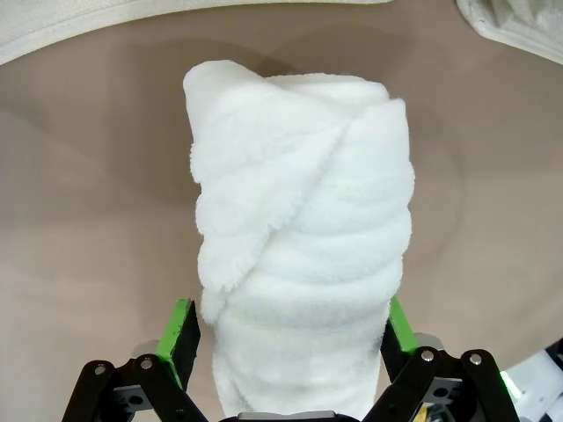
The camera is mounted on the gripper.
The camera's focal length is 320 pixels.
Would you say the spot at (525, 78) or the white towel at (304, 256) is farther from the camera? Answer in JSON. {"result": "spot at (525, 78)"}
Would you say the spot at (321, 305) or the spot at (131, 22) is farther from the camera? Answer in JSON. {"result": "spot at (131, 22)"}
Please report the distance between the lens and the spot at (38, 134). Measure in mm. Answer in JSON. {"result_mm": 123}
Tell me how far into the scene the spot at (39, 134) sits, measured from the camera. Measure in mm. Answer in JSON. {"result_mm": 123}
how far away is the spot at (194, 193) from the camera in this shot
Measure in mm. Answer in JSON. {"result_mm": 147}
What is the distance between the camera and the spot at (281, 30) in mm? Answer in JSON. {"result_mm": 128}
